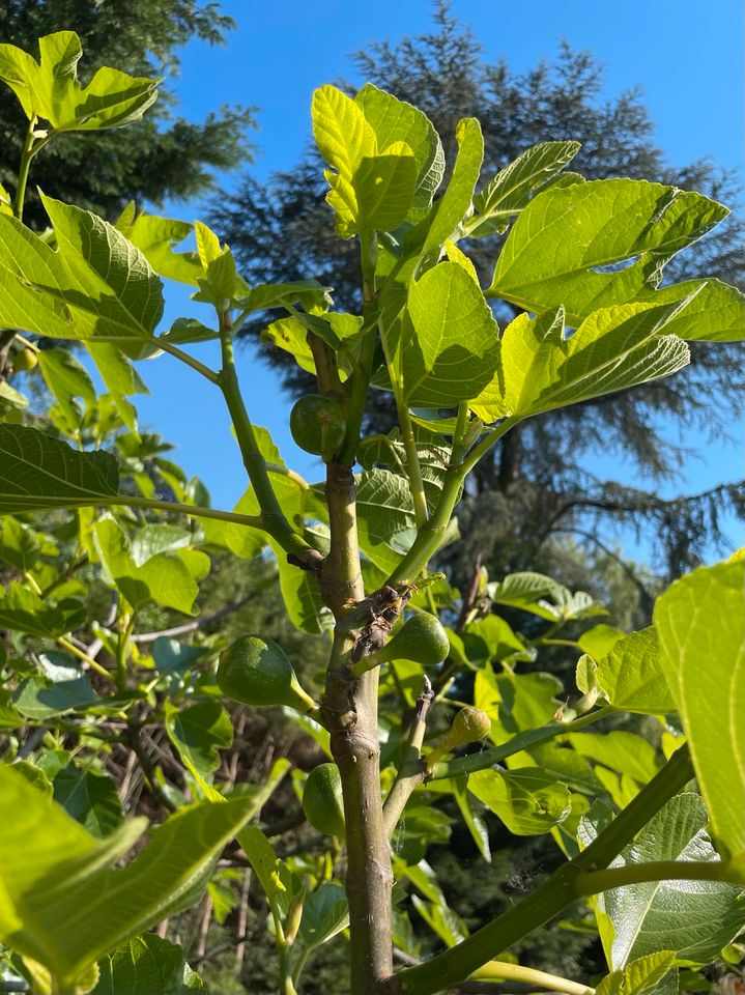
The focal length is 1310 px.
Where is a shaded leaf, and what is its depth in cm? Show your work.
Position in the image: (522, 798)
Edge pixels: (468, 780), (569, 813)
Size in the image = √((569 - 468)² + (813 - 780)²) = 106 px
Actual size ≈ 5.4 cm
Distance = focal length × actual size / size in the image = 1310 × 5.4 / 106 = 66.7 cm
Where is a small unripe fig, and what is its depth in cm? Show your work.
Position in the image: (261, 675)
Edge pixels: (222, 652), (316, 706)
Size in the image = √((316 - 222)² + (706 - 652)²) = 108 px
Actual size ≈ 4.8 cm
Distance = focal length × actual size / size in the image = 1310 × 4.8 / 108 = 58.2 cm
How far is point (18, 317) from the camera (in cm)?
65.6
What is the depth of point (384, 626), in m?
0.573
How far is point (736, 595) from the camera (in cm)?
41.7
